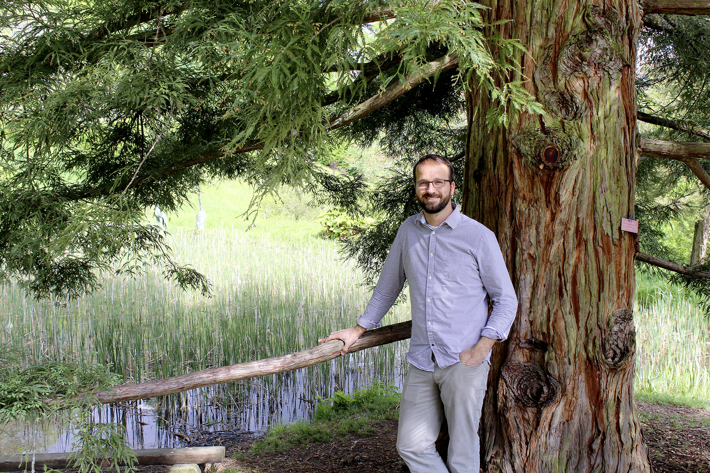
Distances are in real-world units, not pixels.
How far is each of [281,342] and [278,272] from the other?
2.75 metres

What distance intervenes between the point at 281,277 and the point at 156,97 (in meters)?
6.39

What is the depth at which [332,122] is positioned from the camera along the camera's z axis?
8.11 feet

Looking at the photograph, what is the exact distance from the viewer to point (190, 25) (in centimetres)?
224

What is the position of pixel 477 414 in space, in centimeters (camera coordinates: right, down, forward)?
(51, 74, 222)

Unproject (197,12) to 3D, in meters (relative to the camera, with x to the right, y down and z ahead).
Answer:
(-0.70, -0.99, 2.36)

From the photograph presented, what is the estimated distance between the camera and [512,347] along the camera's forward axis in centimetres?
246

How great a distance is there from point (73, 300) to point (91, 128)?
5.02 meters

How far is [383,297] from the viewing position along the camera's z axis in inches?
99.2

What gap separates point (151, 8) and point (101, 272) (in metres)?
1.69

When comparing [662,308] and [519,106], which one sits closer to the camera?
[519,106]

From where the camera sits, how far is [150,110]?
98.0 inches

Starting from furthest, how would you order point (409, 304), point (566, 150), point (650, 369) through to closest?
point (409, 304), point (650, 369), point (566, 150)

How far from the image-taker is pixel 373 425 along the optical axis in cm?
438

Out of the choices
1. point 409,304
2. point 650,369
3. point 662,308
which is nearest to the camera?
point 650,369

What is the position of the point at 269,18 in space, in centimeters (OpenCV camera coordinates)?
(-32, -82, 202)

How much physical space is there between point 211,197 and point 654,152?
18777 mm

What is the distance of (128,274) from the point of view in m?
7.94

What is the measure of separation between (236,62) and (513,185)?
4.32 feet

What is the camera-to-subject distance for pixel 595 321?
2361 millimetres

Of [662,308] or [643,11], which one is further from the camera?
[662,308]

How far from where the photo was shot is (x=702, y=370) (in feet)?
18.0

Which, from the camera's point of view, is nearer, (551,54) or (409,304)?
(551,54)
